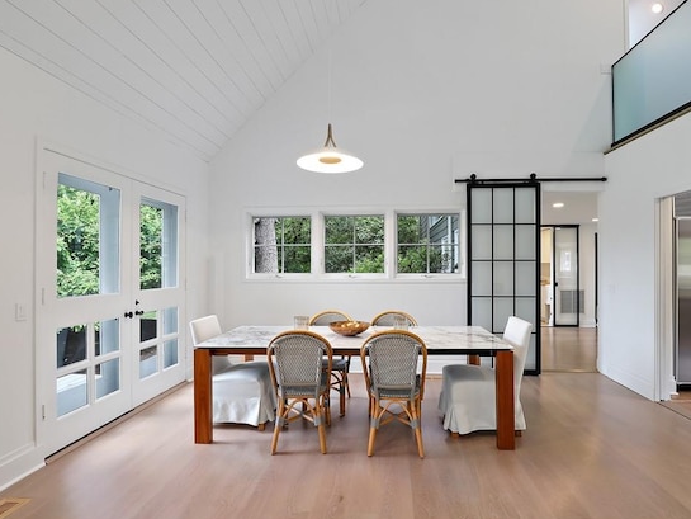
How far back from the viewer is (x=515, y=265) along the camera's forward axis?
188 inches

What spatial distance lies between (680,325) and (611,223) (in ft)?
4.02

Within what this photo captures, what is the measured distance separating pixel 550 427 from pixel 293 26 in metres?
4.35

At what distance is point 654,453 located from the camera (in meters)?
2.61

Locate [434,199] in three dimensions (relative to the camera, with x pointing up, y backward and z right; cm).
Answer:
(71, -483, 106)

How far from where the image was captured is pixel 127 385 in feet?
11.9

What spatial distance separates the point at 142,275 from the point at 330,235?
7.09ft

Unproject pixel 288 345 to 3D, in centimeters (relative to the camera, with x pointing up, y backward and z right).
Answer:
(-57, -274, -37)

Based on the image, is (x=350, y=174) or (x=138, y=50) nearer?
(x=138, y=50)

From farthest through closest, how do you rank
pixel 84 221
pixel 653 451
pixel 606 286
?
pixel 606 286 > pixel 84 221 > pixel 653 451

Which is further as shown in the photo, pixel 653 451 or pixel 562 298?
pixel 562 298

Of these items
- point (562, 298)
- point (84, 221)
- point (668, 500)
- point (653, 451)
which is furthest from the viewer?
point (562, 298)

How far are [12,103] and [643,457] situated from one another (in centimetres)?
449

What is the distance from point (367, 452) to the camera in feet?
9.00

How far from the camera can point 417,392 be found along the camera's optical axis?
2764mm

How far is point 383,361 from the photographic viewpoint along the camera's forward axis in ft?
8.82

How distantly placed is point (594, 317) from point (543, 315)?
3.07ft

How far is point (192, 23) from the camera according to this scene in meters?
3.24

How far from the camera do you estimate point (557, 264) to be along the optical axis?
7.99 meters

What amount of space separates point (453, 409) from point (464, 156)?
117 inches

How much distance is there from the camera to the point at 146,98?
11.7 ft

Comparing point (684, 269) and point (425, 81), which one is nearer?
point (684, 269)

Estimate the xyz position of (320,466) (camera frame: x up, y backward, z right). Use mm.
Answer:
(-1287, -2567, -154)
